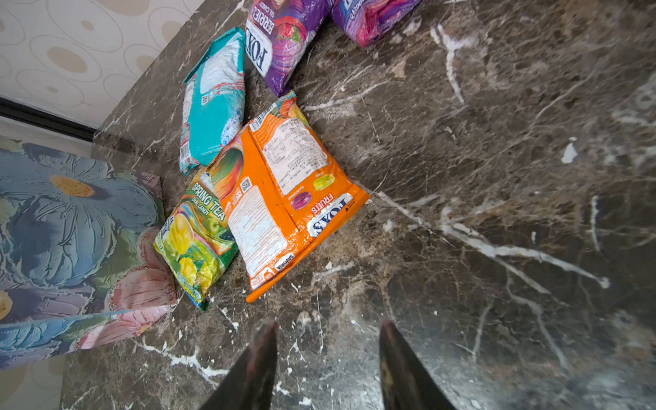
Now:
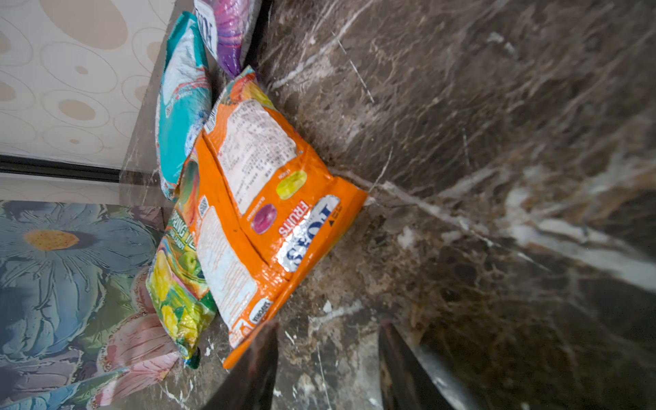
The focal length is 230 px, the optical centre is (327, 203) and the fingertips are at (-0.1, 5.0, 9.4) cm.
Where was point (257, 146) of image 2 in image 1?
[301, 152]
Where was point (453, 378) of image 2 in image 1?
[403, 302]
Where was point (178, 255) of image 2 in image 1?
[201, 219]
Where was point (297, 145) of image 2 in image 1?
[328, 157]
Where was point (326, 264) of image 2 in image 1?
[332, 238]
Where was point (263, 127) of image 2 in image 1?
[306, 140]
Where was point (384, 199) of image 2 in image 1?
[377, 201]
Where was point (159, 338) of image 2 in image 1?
[157, 290]
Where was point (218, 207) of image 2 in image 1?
[262, 187]
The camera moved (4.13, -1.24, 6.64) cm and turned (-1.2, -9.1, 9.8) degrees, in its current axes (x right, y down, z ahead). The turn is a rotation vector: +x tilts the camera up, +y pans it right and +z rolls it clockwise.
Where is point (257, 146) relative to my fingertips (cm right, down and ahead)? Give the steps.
Same point in image 1: (301, 152)
Lens distortion: small
With the camera's turn undone = (301, 152) rotated by (1.2, 9.1, -9.8) degrees = (329, 149)
Shift in x = 329 − 257 = 72 px
Pixels from centre = 329 − 327 = 2 px
Depth = (focal length × move right − pixels from centre × move ahead) ÷ shift = (230 × 4.13 − 2 × 6.64) ÷ 72 = (949.9 − 13.28) ÷ 72 = 936.62 ÷ 72 = 13.0 cm
Right of the camera ≈ -4.0 cm
Down from the camera ≈ -3.0 cm
From the fingertips = (right, down, depth) − fingertips = (-4.0, -3.0, 13.0) − (-0.1, 5.0, 9.4) = (-3.9, -8.0, 3.6) cm
Is that point where the fingertips would close? no
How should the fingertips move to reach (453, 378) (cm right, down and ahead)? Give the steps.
Same point in image 1: (403, 302)
Lens distortion: small
With the camera's turn undone = (403, 302) rotated by (1.2, 9.1, -9.8) degrees = (462, 285)
Shift in y = 285 − 378 = -93 px
Pixels from centre = 285 − 203 = 82 px
Depth = (focal length × move down − pixels from centre × move ahead) ÷ shift = (230 × (-1.24) − 82 × 6.64) ÷ (-93) = (-285.2 − 544.48) ÷ (-93) = -829.68 ÷ (-93) = 8.9 cm
Right of the camera ≈ 4.9 cm
Down from the camera ≈ 6.4 cm
From the fingertips = (right, down, depth) − fingertips = (4.9, 6.4, 8.9) − (-0.1, 5.0, 9.4) = (5.0, 1.4, -0.5) cm
Is that point where the fingertips would close? maybe
